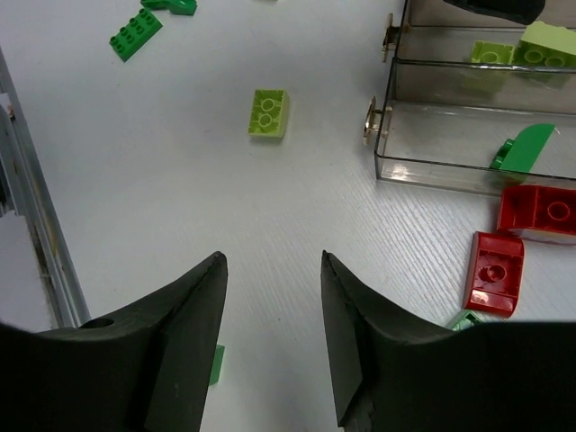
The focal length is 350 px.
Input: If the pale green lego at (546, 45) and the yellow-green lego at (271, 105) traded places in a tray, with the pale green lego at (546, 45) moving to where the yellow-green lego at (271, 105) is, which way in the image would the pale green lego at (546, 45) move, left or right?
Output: left
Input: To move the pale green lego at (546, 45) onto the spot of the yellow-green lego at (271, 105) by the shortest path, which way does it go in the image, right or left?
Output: left
